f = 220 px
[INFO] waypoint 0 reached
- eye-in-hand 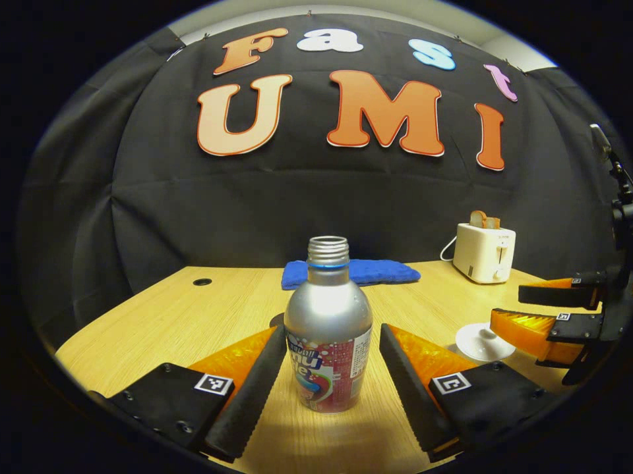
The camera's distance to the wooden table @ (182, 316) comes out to three hundred twenty-two millimetres.
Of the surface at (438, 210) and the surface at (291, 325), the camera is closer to the surface at (291, 325).
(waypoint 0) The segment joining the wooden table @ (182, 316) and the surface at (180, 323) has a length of thirty-two millimetres.
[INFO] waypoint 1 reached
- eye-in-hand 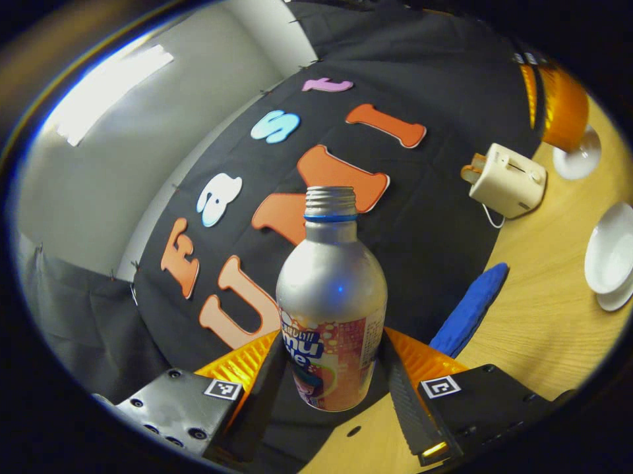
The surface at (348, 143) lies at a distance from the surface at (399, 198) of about two hundred ninety-nine millimetres.
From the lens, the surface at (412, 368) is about seventy-four millimetres away.
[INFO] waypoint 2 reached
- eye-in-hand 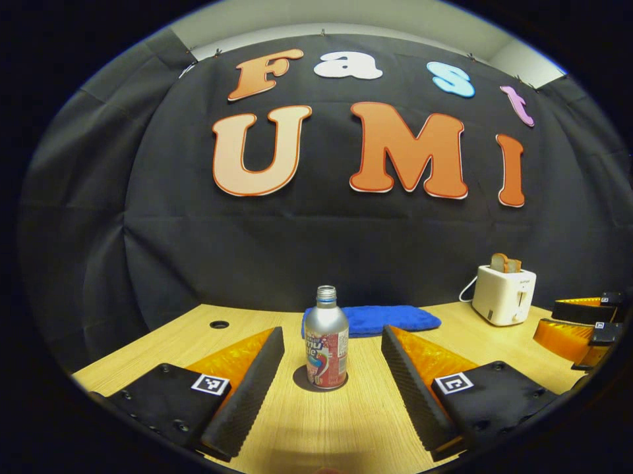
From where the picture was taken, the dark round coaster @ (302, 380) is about two hundred sixty-three millimetres away.
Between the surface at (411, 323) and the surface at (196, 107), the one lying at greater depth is the surface at (196, 107).
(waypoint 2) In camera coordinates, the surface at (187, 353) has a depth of two hundred ninety-one millimetres.
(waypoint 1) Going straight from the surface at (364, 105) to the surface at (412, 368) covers eight hundred eighty-six millimetres.
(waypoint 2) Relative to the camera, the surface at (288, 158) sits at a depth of five hundred twenty-four millimetres.
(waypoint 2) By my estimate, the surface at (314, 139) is five hundred sixteen millimetres from the camera.
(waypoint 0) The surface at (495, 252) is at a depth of three hundred ninety-one millimetres.
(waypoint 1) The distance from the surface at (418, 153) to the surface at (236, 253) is six hundred sixty-six millimetres.
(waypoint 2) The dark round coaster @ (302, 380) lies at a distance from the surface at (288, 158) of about five hundred sixty-four millimetres.
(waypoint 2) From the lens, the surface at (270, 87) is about four hundred ninety-nine millimetres away.
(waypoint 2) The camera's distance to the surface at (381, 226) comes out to five hundred thirty-seven millimetres.
